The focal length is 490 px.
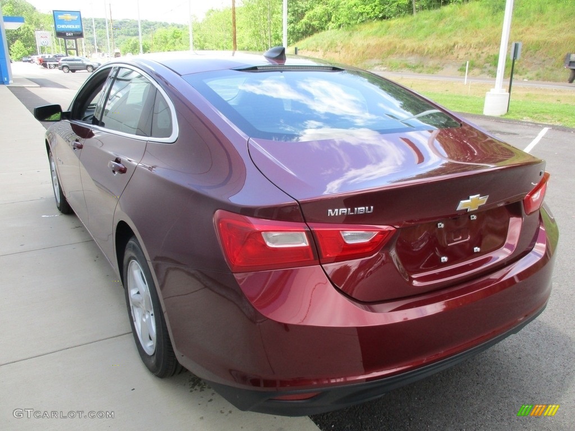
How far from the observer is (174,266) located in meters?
2.03

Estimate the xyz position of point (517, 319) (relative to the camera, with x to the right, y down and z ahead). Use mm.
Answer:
(1010, 458, 2146)

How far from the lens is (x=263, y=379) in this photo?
1.74 meters

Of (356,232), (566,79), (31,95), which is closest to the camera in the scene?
(356,232)

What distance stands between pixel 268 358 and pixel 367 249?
519 millimetres

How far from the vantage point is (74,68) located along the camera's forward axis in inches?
2112

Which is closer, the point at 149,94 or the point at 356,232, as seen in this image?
the point at 356,232

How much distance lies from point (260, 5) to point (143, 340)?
202ft

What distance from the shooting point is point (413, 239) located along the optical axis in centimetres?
185

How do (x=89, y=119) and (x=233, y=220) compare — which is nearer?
(x=233, y=220)

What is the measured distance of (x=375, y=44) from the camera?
52.5 m

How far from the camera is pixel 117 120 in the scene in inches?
122

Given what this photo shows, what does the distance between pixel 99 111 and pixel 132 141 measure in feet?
3.30

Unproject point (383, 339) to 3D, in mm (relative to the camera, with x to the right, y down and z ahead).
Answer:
(343, 441, 1740)

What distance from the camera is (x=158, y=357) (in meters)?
2.42

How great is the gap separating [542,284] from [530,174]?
515mm

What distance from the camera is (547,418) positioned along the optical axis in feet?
7.53

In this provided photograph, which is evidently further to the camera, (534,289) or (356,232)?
(534,289)

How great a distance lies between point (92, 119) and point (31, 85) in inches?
1108

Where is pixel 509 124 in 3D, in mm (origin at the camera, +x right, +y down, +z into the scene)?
(5631, -2319, 12422)

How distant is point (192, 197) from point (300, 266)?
1.84ft

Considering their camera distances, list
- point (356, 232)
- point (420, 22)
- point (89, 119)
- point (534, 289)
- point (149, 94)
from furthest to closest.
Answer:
point (420, 22), point (89, 119), point (149, 94), point (534, 289), point (356, 232)

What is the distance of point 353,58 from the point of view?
5434cm
